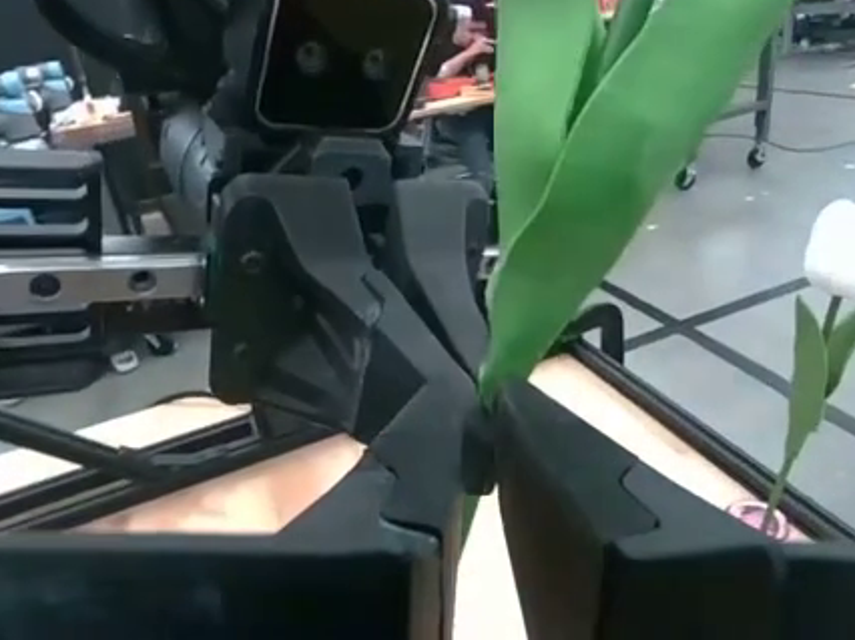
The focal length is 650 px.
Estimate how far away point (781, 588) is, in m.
0.036
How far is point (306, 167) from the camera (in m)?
0.171
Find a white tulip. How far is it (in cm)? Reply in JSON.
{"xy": [847, 231], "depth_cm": 32.3}
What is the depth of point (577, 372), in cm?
78.7
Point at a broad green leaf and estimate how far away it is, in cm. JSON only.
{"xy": [669, 85], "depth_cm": 8.3}
